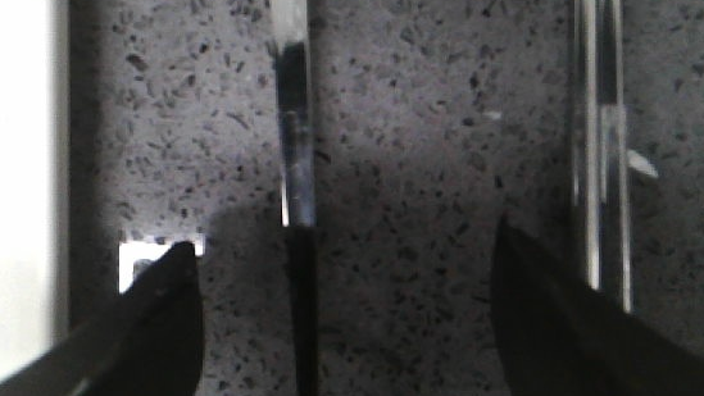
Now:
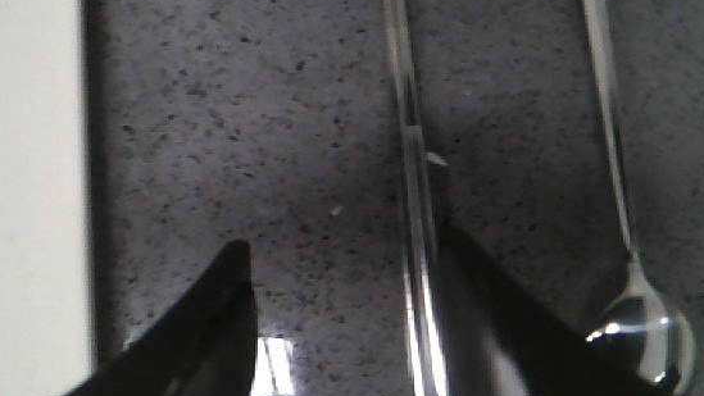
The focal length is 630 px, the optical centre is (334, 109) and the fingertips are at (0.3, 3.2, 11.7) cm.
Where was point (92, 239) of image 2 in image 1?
[67, 212]
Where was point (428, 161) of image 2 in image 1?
[629, 167]
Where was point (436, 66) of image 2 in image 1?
[658, 2]
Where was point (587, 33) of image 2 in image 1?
out of view
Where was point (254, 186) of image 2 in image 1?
[331, 174]
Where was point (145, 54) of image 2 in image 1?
out of view
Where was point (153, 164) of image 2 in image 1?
[171, 122]
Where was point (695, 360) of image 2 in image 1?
out of view
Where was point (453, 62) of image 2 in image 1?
out of view
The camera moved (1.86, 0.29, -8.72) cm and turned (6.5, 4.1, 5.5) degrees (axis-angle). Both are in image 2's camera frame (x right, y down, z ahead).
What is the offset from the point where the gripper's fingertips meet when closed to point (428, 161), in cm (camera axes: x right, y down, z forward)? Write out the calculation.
Same point in image 1: (629, 167)
Lens distortion: small
Corrected for the turn = (629, 167) rotated by (-6.5, -4.1, -5.5) degrees = (587, 211)
Parallax in x = 587 - 428 = 159 px
Pixels from centre = 587 - 334 = 253 px
Depth = (focal length × move right - pixels from centre × move ahead) / parallax = (630 × 1.86 - 253 × (-8.72)) / 159 = (1171.8 - (-2206.16)) / 159 = 3377.96 / 159 = 21.2 cm
Right of the camera = (x - centre x) × depth / focal length = (428 - 334) × 21.2 / 630 = 3.2 cm
Down from the camera = (y - centre y) × depth / focal length = (161 - 109) × 21.2 / 630 = 1.7 cm
From the fingertips = (right, down, depth) - fingertips = (3.2, 1.7, 21.2) - (0.3, 3.2, 11.7) = (2.9, -1.5, 9.5) cm
Would the fingertips close on that exact spot? no
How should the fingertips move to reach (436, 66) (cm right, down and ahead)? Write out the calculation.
Same point in image 1: (658, 2)
Lens distortion: small
Corrected for the turn = (658, 2) rotated by (-6.5, -4.1, -5.5) degrees = (591, 50)
Parallax in x = 591 - 436 = 155 px
Pixels from centre = 591 - 334 = 257 px
Depth = (focal length × move right - pixels from centre × move ahead) / parallax = (630 × 1.86 - 257 × (-8.72)) / 155 = (1171.8 - (-2241.04)) / 155 = 3412.84 / 155 = 22.0 cm
Right of the camera = (x - centre x) × depth / focal length = (436 - 334) × 22.0 / 630 = 3.6 cm
Down from the camera = (y - centre y) × depth / focal length = (66 - 109) × 22.0 / 630 = -1.5 cm
From the fingertips = (right, down, depth) - fingertips = (3.6, -1.5, 22.0) - (0.3, 3.2, 11.7) = (3.3, -4.7, 10.3) cm
Would the fingertips close on that exact spot? no
